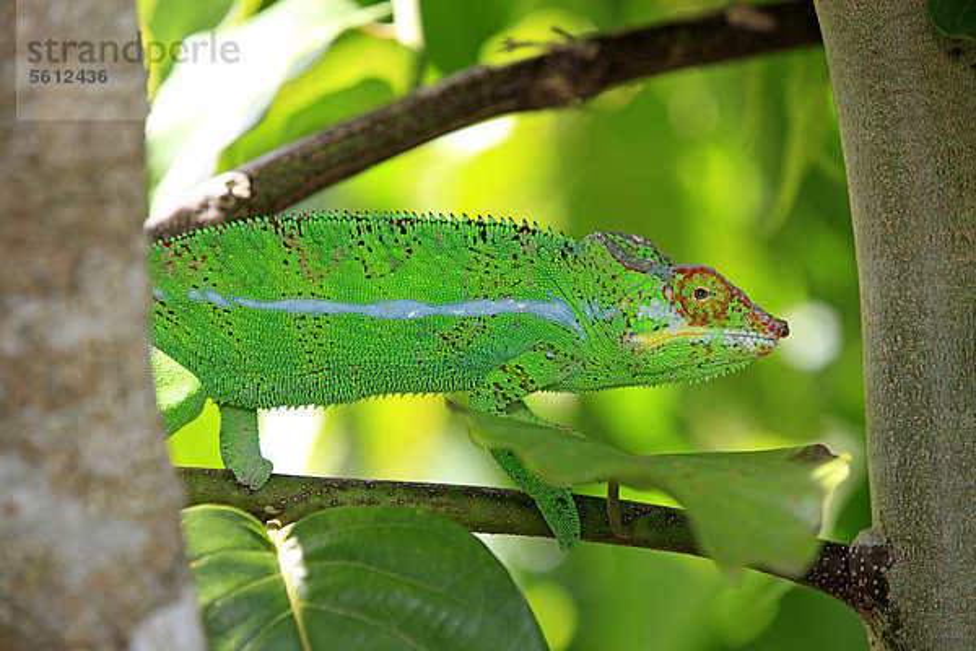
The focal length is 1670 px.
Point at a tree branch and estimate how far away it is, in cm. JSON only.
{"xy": [522, 518], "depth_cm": 47.0}
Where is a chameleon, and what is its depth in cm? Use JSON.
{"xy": [430, 324], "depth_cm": 50.7}
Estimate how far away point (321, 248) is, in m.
0.497
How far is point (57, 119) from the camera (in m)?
0.308
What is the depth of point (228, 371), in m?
0.507
